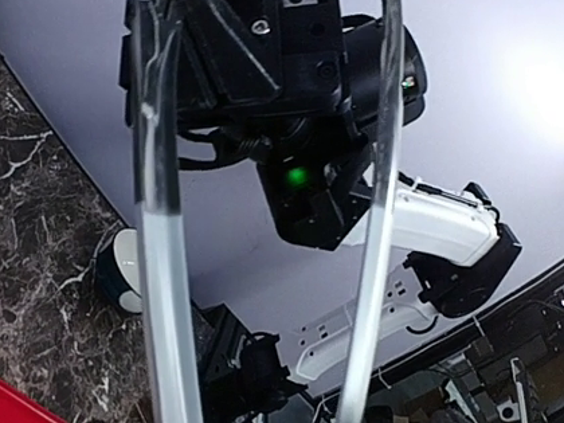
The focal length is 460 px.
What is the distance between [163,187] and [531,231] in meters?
0.77

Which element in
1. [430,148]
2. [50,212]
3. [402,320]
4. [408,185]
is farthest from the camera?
[430,148]

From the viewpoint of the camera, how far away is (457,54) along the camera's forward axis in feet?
2.05

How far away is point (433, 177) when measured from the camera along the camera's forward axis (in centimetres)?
69.8

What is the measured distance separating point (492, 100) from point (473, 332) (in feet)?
1.33

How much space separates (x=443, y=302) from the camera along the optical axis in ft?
1.55

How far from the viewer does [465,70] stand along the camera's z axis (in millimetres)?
633

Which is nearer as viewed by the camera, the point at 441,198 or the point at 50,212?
the point at 441,198

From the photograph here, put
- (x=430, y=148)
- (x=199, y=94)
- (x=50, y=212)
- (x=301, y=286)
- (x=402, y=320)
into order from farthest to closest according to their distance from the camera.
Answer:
(x=301, y=286) → (x=430, y=148) → (x=50, y=212) → (x=402, y=320) → (x=199, y=94)

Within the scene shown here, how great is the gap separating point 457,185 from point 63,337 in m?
0.60

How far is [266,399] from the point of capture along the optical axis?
53.5 centimetres

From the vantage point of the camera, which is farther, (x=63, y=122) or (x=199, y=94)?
(x=63, y=122)

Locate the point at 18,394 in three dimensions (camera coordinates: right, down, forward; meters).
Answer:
(-0.245, 0.173, 0.360)

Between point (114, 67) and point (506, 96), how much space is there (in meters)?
0.62

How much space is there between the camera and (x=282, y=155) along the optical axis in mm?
284

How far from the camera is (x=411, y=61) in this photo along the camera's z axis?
0.25m

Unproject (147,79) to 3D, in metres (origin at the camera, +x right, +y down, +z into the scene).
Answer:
(-0.033, -0.032, 0.106)

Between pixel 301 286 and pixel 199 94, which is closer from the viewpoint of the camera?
pixel 199 94

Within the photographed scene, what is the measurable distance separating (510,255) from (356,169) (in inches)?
8.68

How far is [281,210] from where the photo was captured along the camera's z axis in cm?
29.9

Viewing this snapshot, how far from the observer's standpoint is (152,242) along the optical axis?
94 mm

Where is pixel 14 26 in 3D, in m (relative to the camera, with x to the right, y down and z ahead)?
(-0.469, -0.324, 0.669)

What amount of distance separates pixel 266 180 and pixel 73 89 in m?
0.55
